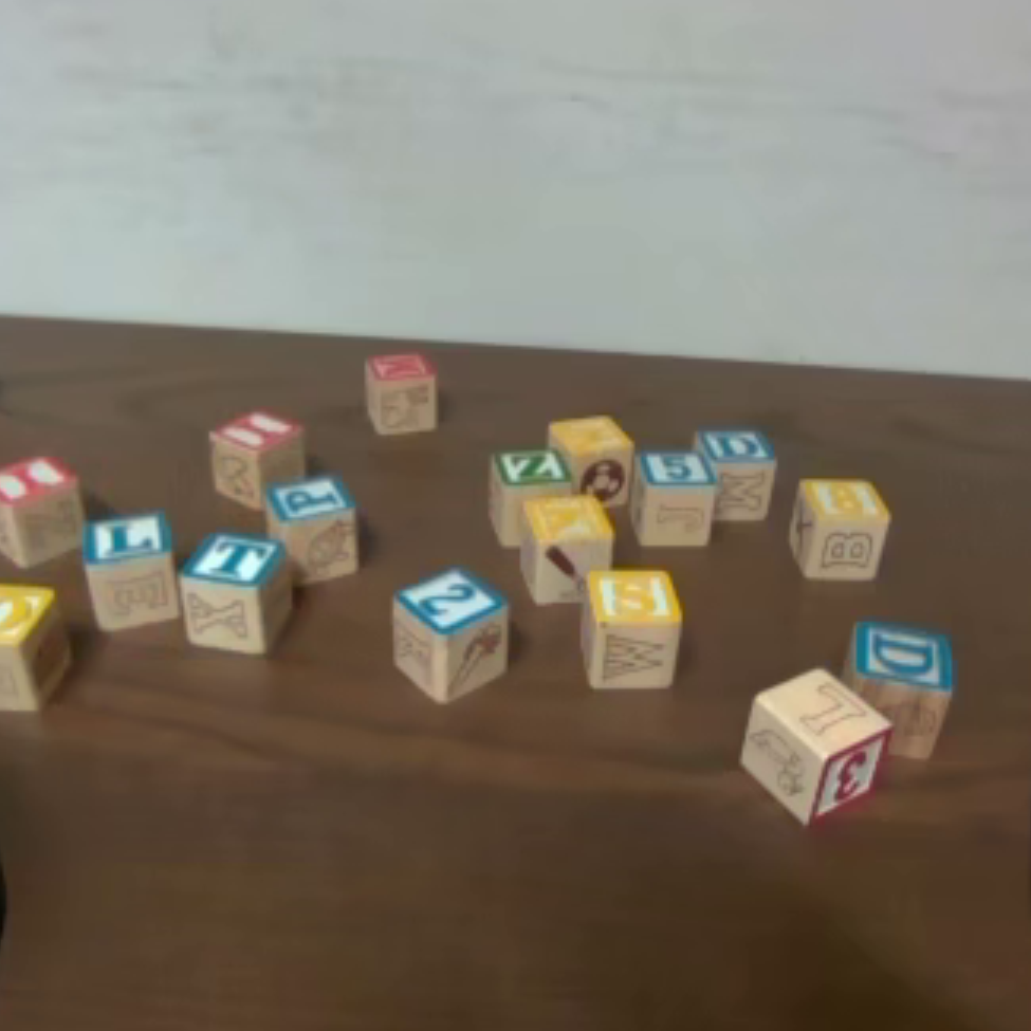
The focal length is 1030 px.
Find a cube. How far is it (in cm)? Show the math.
Position in the image: (1, 632)
Opposite edges: (3, 585), (3, 709)
Apparent span = 709 - 585 = 124 px
True span ≈ 4.1 cm
Depth = focal length · true span / apparent span = 1030 · 4.1 / 124 = 34.1 cm
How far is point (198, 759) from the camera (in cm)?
32.5
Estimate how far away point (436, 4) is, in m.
0.52
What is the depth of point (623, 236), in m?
0.57
